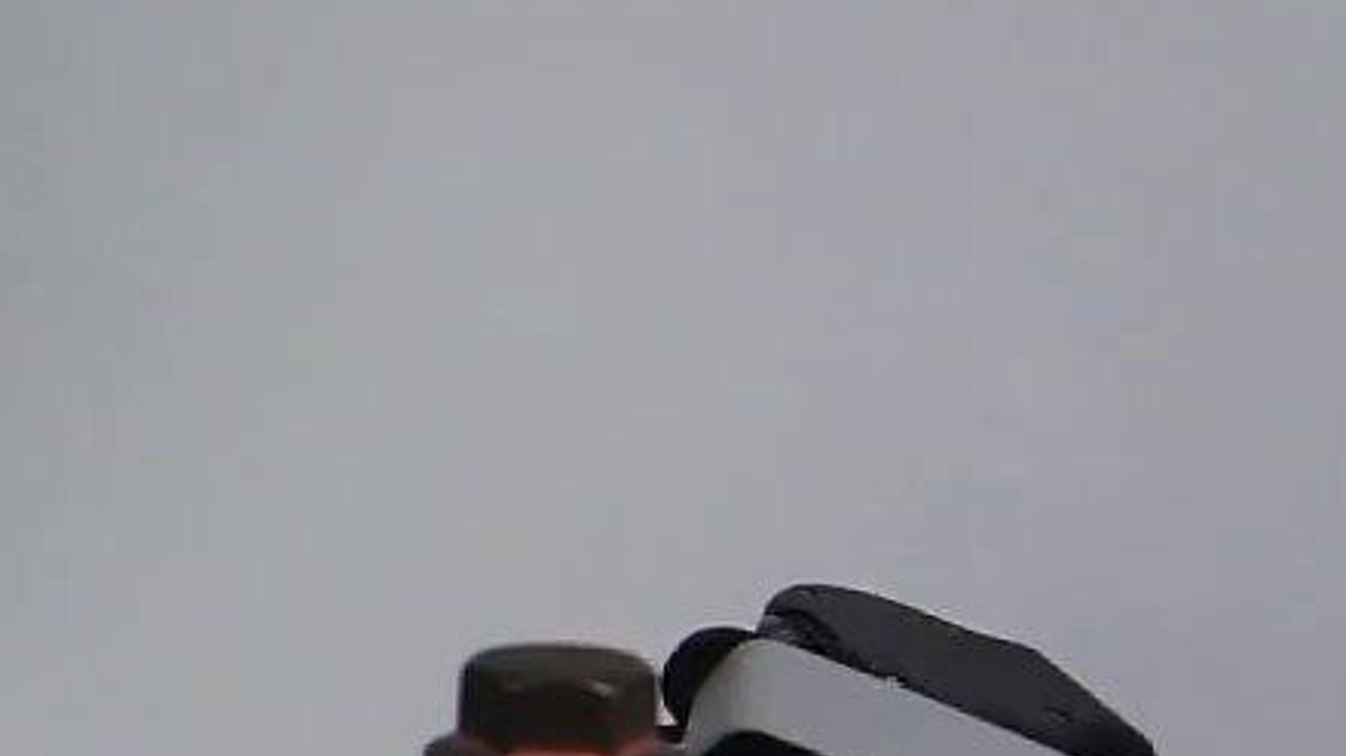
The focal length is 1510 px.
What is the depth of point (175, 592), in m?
0.75
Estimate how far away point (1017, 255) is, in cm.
65.4
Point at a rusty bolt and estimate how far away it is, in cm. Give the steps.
Location: (536, 705)
Endpoints: (460, 703), (656, 703)
Span in pixels = 656 - 460 = 196 px
Actual span ≈ 1.4 cm
Depth = focal length · actual span / span in pixels = 1510 · 1.4 / 196 = 10.8 cm
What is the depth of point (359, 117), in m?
0.70
